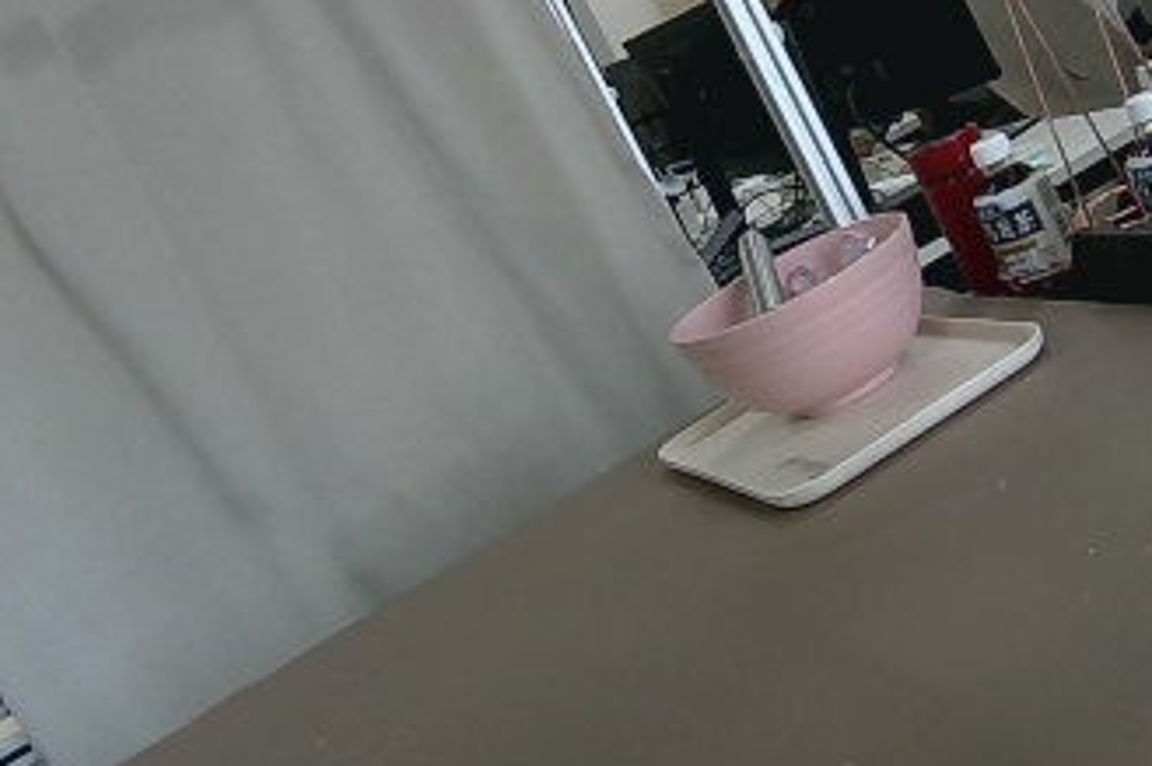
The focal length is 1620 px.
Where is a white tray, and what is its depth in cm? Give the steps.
Location: (782, 459)
Opposite edges: (711, 478), (1042, 335)
Span in the image = sqrt((1042 - 711)^2 + (478 - 335)^2) = 361 px
Actual span: about 26.1 cm
Depth = focal length * actual span / span in the image = 1620 * 26.1 / 361 = 117.1 cm
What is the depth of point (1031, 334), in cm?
108.9
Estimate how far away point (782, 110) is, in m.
1.385
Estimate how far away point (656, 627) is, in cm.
93.7
